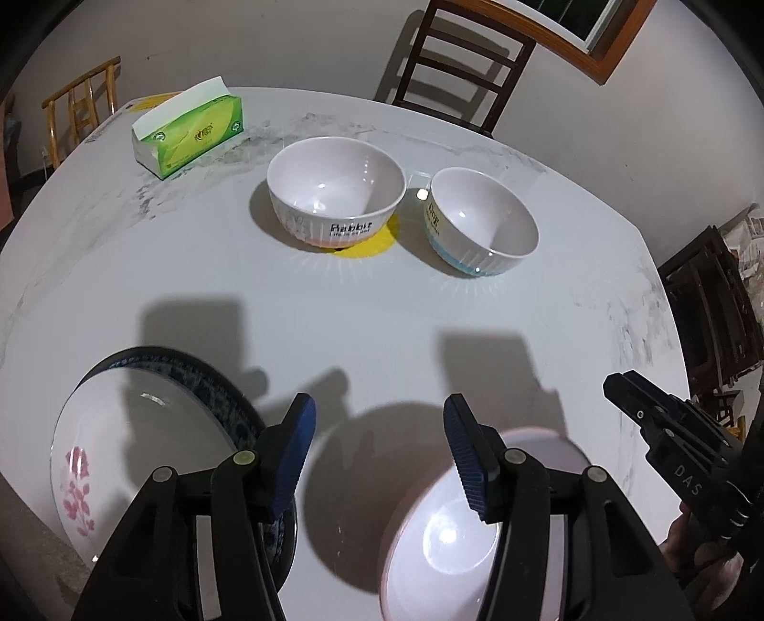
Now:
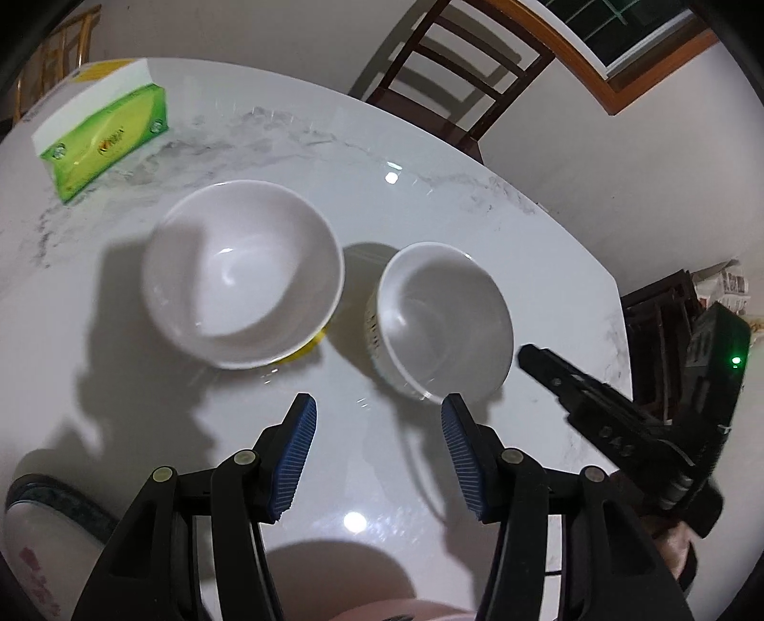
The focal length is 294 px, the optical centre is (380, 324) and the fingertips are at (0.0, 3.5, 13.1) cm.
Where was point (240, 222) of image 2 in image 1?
[326, 167]
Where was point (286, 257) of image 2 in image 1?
[361, 189]
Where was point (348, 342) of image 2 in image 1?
[414, 246]
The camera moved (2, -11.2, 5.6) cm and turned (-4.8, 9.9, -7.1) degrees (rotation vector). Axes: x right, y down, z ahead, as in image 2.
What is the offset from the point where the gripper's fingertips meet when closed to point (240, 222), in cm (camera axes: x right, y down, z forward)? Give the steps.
Match in image 1: (326, 167)
Lens distortion: too large to triangulate
Estimated depth: about 16.9 cm
Right of the camera: about -9.2 cm
Down from the camera: about -6.7 cm
Offset = (right, down, depth) - fingertips = (-9.2, -6.7, 16.9) - (0.0, 3.5, 13.1) = (-9.2, -10.2, 3.8) cm
Between the fingers? no
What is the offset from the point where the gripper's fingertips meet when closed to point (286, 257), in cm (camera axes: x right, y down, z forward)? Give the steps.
Match in image 1: (361, 189)
Lens distortion: too large to triangulate
Estimated depth: about 19.4 cm
Right of the camera: about -6.6 cm
Down from the camera: about -4.7 cm
Offset = (right, down, depth) - fingertips = (-6.6, -4.7, 19.4) - (0.0, 3.5, 13.1) = (-6.6, -8.2, 6.3) cm
Between the fingers? no
